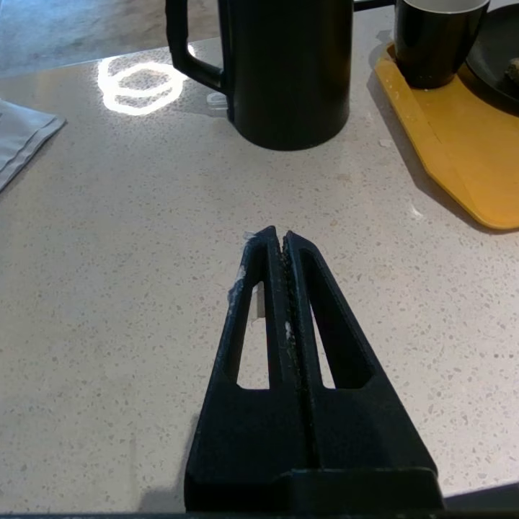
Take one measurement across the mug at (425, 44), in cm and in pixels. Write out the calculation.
Real span ≈ 7.9 cm
Edges: (395, 44), (472, 44)
Apparent span = 472 − 395 = 77 px
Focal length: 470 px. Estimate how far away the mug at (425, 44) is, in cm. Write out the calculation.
Depth = focal length × real span / apparent span = 470 × 7.9 / 77 = 48.2 cm
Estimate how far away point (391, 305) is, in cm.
40.1
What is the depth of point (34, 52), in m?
2.246
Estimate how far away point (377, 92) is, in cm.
55.9
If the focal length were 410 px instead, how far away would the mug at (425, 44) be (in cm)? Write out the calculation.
Depth = focal length × real span / apparent span = 410 × 7.9 / 77 = 42.1 cm
